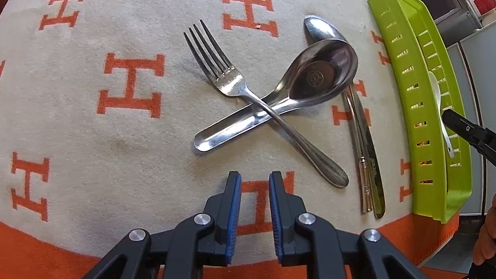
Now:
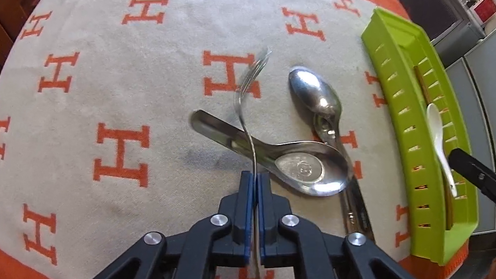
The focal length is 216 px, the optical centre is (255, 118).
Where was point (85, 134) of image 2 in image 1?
[92, 66]
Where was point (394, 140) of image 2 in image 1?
[397, 96]
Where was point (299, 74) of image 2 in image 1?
[314, 21]
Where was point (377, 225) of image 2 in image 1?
[384, 174]
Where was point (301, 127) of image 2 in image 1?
hidden
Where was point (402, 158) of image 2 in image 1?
[405, 114]
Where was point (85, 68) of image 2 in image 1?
[95, 2]
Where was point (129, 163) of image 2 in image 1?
[140, 93]
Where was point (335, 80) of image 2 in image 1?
[345, 33]
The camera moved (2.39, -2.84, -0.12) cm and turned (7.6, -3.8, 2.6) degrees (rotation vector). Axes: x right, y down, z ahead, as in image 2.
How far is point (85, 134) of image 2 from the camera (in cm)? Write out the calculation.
Match in image 1: (92, 66)
Lens distortion: too large to triangulate
Depth by eye ≈ 13.0 cm
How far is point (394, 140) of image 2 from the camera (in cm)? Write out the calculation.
Match in image 1: (397, 96)
Lens distortion: too large to triangulate
Depth by eye ≈ 19.8 cm
